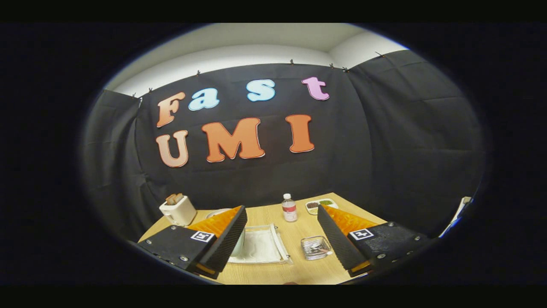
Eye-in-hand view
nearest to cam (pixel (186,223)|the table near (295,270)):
The table near (295,270)
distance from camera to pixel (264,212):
70.5 cm
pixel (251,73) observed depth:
69.0 cm
